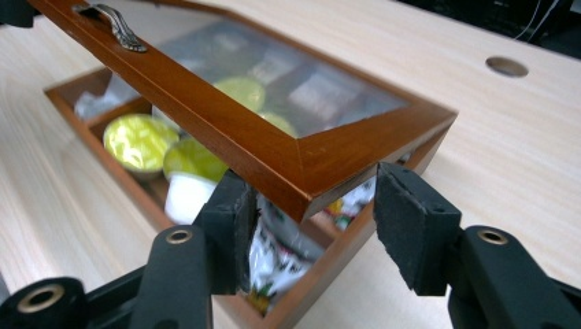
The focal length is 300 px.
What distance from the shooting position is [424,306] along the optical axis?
18.6 cm

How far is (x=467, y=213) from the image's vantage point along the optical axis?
23.2 centimetres

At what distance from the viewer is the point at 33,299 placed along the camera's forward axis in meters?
0.053

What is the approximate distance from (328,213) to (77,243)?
0.177 m

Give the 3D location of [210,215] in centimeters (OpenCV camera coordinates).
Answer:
(-1.8, 1.2, 7.0)

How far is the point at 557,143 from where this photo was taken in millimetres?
286

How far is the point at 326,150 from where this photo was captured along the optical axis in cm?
10.0

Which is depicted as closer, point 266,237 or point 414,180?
point 414,180

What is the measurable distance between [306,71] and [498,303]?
0.230 metres

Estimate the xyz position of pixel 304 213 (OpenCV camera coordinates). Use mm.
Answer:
(4, 13, 78)

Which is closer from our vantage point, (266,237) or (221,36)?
(266,237)

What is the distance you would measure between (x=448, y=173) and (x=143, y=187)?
0.829 ft

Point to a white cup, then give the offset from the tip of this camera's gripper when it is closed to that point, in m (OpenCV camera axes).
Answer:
(185, 196), offset (-0.072, 0.011, 0.069)

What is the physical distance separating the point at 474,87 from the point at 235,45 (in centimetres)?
27.8

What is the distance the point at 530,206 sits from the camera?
0.778ft

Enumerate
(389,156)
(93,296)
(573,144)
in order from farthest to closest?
(573,144) → (389,156) → (93,296)

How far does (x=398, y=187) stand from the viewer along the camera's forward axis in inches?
3.13

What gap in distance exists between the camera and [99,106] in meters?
0.253
